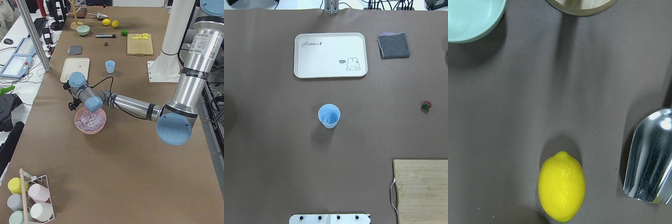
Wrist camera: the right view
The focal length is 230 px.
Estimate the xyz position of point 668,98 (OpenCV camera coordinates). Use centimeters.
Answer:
(17.1, -2.1, 36.2)

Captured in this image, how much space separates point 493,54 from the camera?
34.4cm

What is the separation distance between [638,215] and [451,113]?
12.74 inches

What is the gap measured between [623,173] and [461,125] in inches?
10.10

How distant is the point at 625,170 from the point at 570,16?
0.252 metres

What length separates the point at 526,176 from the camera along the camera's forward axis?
13.60 inches

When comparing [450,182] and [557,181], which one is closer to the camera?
[557,181]

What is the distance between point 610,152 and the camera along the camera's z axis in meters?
0.355

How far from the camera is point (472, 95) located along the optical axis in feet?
1.118

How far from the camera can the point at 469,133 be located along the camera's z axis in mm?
340

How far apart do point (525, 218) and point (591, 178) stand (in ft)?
0.381

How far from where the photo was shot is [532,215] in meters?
0.345

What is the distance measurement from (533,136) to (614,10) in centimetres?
23.3

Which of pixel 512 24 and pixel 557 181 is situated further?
pixel 512 24

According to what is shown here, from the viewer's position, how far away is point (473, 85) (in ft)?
1.119

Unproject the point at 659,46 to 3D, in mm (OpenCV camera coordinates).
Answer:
(157, -103, 362)

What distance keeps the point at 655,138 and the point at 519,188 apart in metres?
0.213

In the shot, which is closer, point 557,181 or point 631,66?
point 557,181

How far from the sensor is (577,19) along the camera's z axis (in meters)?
0.353

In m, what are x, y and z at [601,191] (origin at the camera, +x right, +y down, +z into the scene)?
(0.063, 0.121, 0.353)

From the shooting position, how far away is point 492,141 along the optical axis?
0.342m
